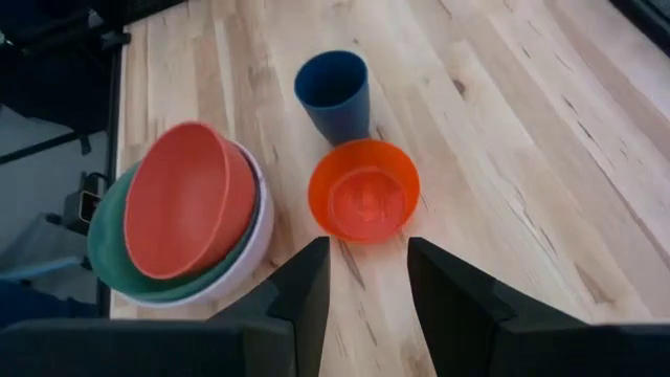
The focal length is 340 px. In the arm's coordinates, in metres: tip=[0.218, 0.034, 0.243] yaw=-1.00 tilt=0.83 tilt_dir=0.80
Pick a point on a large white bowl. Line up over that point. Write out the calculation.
Large white bowl: pixel (249, 258)
Spot straight below the gripper: (409, 319)
Offset right in the picture ≈ -0.137 m
Offset up in the picture ≈ 0.049 m
Picture right, in the arm's axes = (cos(yaw), sin(yaw)) = (cos(-1.00), sin(-1.00)) = (0.540, -0.841)
Picture up, in the arm's axes = (-sin(yaw), cos(yaw)) = (0.841, 0.540)
Move = offset right · picture right + offset up · picture up = -0.137 · (0.540, -0.841) + 0.049 · (0.841, 0.540) = (-0.033, 0.142) m
New position = tip + move = (0.218, 0.034) + (-0.033, 0.142) = (0.185, 0.176) m
Distance to move = √((-0.033)² + 0.142²) = 0.146 m
Lined up to begin with (within 0.02 m)? 0.146 ≥ 0.02, so no
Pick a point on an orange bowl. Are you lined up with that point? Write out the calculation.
Orange bowl: pixel (192, 194)
Spot straight below the gripper: (409, 319)
Offset right in the picture ≈ -0.222 m
Offset up in the picture ≈ 0.128 m
Picture right, in the arm's axes = (cos(yaw), sin(yaw)) = (cos(-1.00), sin(-1.00)) = (0.540, -0.841)
Picture up, in the arm's axes = (-sin(yaw), cos(yaw)) = (0.841, 0.540)
Move = offset right · picture right + offset up · picture up = -0.222 · (0.540, -0.841) + 0.128 · (0.841, 0.540) = (-0.012, 0.256) m
New position = tip + move = (0.218, 0.034) + (-0.012, 0.256) = (0.206, 0.290) m
Distance to move = √((-0.012)² + 0.256²) = 0.256 m
Lined up (within 0.02 m)? 0.256 ≥ 0.02, so no
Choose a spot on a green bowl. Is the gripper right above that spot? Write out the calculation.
Green bowl: pixel (115, 268)
Spot straight below the gripper: (409, 319)
Offset right in the picture ≈ -0.264 m
Offset up in the picture ≈ 0.040 m
Picture right, in the arm's axes = (cos(yaw), sin(yaw)) = (cos(-1.00), sin(-1.00)) = (0.540, -0.841)
Picture up, in the arm's axes = (-sin(yaw), cos(yaw)) = (0.841, 0.540)
Move = offset right · picture right + offset up · picture up = -0.264 · (0.540, -0.841) + 0.040 · (0.841, 0.540) = (-0.109, 0.244) m
New position = tip + move = (0.218, 0.034) + (-0.109, 0.244) = (0.109, 0.278) m
Distance to move = √((-0.109)² + 0.244²) = 0.267 m
Lined up (within 0.02 m)? 0.267 ≥ 0.02, so no
